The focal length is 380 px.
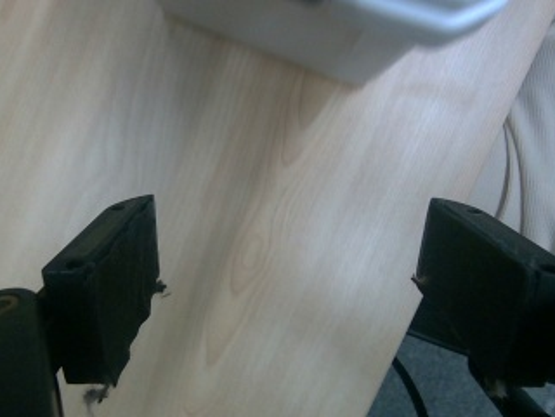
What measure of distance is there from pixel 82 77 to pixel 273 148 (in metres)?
0.14

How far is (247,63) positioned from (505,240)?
22.1 centimetres

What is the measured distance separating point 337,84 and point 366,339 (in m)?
0.18

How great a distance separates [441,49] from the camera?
0.26 metres

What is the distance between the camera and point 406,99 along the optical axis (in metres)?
0.26

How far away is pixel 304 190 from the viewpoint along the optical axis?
0.27m

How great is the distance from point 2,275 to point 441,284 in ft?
0.99

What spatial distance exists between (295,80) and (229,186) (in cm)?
8.6

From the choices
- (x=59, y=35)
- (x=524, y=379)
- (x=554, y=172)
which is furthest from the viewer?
(x=554, y=172)

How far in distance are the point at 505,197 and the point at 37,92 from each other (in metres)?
0.37

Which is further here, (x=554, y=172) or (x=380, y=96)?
(x=554, y=172)

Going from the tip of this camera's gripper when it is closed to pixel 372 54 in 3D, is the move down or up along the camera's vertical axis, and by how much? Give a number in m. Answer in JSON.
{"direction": "up", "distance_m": 0.101}

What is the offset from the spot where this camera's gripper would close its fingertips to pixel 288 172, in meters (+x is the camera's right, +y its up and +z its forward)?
(0.005, 0.032, 0.151)

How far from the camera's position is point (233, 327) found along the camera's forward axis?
0.893ft

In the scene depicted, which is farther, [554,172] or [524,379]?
[554,172]

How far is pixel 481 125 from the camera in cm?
26.6

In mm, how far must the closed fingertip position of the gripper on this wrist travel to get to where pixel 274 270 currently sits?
160

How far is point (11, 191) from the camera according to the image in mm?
263

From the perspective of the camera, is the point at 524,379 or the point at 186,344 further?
the point at 186,344

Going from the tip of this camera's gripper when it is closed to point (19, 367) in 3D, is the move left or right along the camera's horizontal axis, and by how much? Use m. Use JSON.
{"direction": "left", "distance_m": 0.038}

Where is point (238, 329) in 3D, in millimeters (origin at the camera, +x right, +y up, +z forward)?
(-29, -88, 272)

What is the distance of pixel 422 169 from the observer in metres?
0.27

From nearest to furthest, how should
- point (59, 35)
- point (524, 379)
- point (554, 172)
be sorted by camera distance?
point (524, 379)
point (59, 35)
point (554, 172)

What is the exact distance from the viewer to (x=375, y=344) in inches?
10.83

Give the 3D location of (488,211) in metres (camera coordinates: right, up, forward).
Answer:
(0.173, -0.002, 0.319)

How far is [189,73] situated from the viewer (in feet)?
0.85

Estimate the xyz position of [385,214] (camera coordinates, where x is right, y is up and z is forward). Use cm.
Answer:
(7.5, -0.4, 26.9)
